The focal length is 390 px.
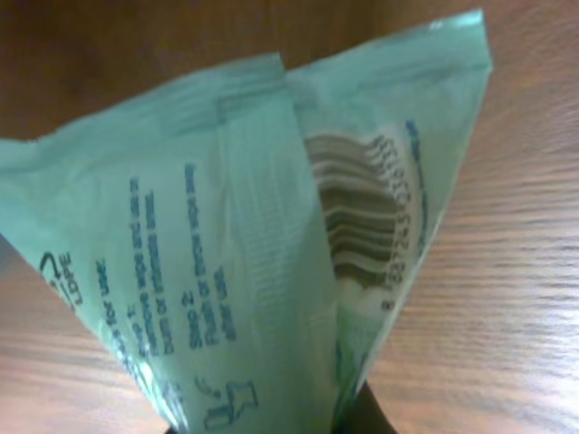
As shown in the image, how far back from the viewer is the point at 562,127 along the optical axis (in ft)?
0.29

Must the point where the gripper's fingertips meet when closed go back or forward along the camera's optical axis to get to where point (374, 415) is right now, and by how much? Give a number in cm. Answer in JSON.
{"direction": "back", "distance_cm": 3.3}

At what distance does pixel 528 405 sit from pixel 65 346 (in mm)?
209

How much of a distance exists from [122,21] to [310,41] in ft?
0.20

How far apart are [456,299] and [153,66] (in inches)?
4.57

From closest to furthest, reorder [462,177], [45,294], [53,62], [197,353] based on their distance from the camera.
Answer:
[197,353], [462,177], [53,62], [45,294]

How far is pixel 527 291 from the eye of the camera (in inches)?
4.22

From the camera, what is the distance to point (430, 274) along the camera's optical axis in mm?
115

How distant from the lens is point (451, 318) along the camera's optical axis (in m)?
0.12

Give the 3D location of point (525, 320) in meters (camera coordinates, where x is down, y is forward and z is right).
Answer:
(0.029, 0.111, 0.067)

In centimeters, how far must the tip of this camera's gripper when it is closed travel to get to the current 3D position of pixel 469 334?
6.0

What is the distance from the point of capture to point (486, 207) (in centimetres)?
10.3

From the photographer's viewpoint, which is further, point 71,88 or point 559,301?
point 71,88

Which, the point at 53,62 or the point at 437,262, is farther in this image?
the point at 53,62

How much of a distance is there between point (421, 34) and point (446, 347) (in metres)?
0.09

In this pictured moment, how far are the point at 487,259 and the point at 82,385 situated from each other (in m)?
0.21

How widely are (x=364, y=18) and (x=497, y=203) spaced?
0.189ft

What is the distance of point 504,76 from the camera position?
0.09m

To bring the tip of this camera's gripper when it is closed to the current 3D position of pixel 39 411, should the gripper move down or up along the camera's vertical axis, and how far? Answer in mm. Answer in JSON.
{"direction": "down", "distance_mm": 88}

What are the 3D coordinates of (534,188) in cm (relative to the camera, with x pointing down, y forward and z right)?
(-0.7, 9.7, 6.1)

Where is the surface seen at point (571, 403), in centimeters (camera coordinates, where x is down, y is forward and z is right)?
(5.5, 11.5, 8.3)

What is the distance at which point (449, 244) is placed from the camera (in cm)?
11.0

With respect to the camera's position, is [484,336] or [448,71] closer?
[448,71]

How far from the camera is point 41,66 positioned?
5.38 inches

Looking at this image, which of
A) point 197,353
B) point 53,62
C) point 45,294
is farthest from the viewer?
point 45,294

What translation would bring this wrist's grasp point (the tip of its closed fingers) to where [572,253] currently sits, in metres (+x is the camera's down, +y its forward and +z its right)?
(-0.025, 0.005, 0.073)

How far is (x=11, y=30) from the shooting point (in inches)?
5.33
